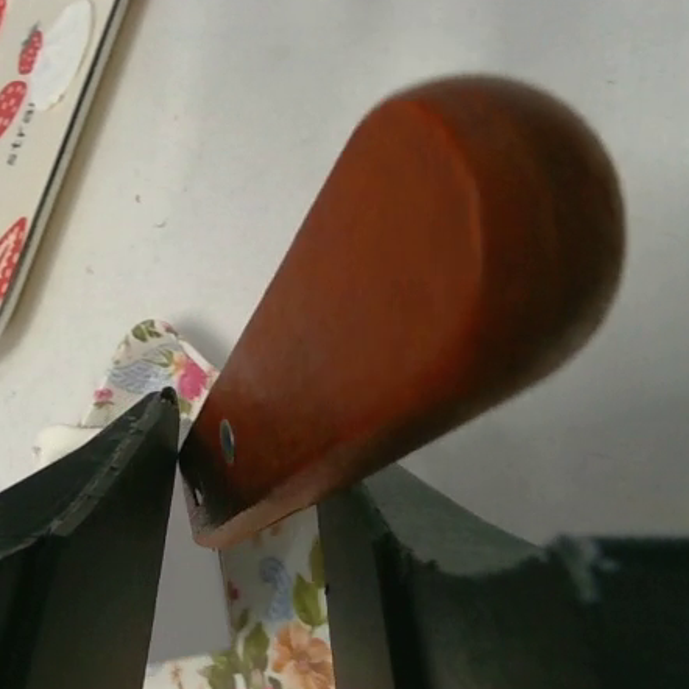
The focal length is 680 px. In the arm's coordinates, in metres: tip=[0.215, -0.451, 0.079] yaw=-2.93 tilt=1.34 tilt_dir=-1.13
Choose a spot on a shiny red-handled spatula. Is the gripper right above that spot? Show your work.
Shiny red-handled spatula: pixel (445, 286)
Going straight down, the gripper lands at: (400, 452)
Offset right in the picture ≈ 0.084 m
Offset up in the picture ≈ -0.018 m (measured parallel to the ground, though from here the point appears above the landing spot)
Picture right, in the arm's axes = (cos(yaw), sin(yaw)) = (cos(-2.93), sin(-2.93)) = (-0.978, -0.210)
Picture up, in the arm's axes = (-sin(yaw), cos(yaw)) = (0.210, -0.978)
Move = offset right × picture right + offset up × picture up = 0.084 × (-0.978, -0.210) + (-0.018) × (0.210, -0.978) = (-0.086, 0.000) m
Goal = tip + move = (0.215, -0.451) + (-0.086, 0.000) = (0.129, -0.451) m
Length of the move = √((-0.086)² + 0.000²) = 0.086 m
Lined up (within 0.02 m)? 0.086 ≥ 0.02, so no
